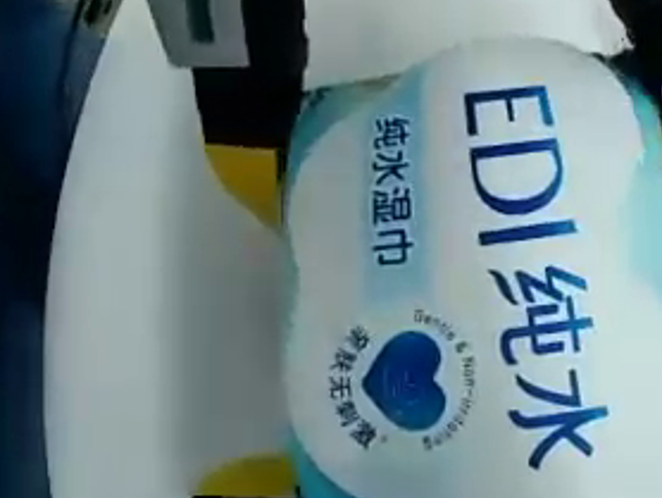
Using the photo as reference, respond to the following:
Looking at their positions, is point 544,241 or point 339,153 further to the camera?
point 339,153

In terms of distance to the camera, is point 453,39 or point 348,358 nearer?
point 348,358

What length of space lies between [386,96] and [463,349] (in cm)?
5.9

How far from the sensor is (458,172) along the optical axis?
95 millimetres

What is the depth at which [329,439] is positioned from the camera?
0.278 ft

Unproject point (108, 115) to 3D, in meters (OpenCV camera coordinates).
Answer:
(-0.121, -0.065, 0.240)

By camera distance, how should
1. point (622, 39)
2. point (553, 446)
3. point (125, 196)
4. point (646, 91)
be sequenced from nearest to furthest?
point (553, 446), point (646, 91), point (622, 39), point (125, 196)

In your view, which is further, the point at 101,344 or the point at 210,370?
the point at 101,344

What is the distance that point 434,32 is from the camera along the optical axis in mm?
186

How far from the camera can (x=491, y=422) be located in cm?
7.5

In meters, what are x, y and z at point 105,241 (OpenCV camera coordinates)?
(-0.101, -0.002, 0.207)

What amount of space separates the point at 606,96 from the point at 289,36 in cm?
7.4

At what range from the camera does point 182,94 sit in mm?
223

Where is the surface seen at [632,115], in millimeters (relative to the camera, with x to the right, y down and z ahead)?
(62, -29, 90)

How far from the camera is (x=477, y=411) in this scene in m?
0.077

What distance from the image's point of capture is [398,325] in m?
0.088

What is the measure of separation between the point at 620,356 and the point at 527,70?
0.213ft

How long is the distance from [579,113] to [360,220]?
0.050m

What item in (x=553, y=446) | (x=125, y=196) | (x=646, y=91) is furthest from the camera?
(x=125, y=196)

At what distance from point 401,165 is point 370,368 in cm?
4.1

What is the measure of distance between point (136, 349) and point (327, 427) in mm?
123

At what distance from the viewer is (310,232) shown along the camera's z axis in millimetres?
104

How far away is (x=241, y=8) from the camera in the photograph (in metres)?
0.100
